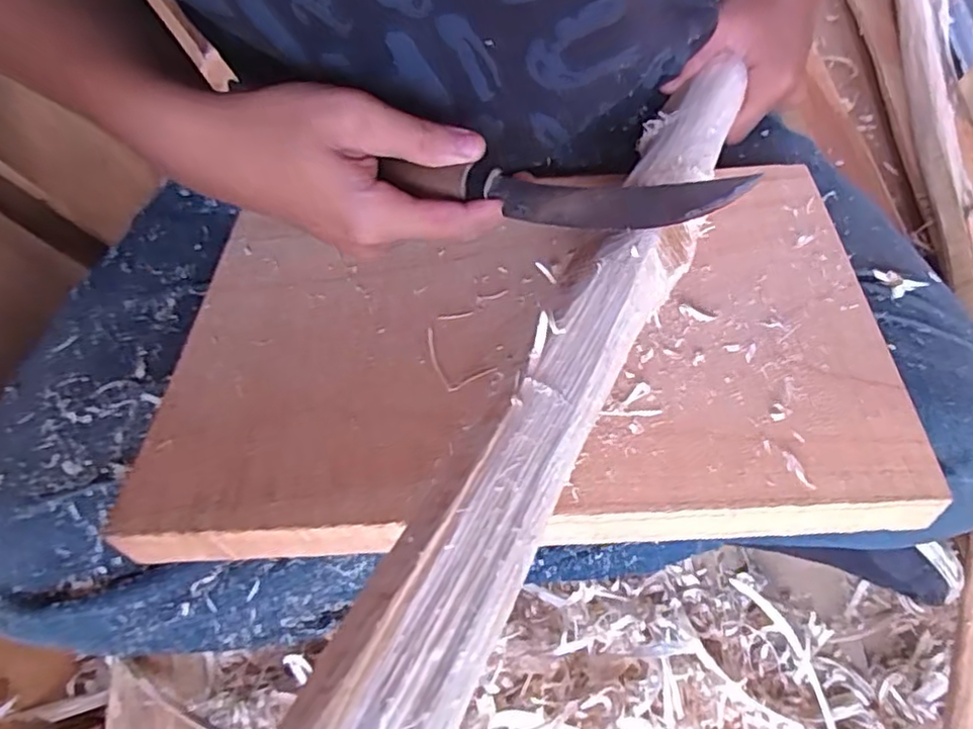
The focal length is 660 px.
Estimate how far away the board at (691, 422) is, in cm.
31.4
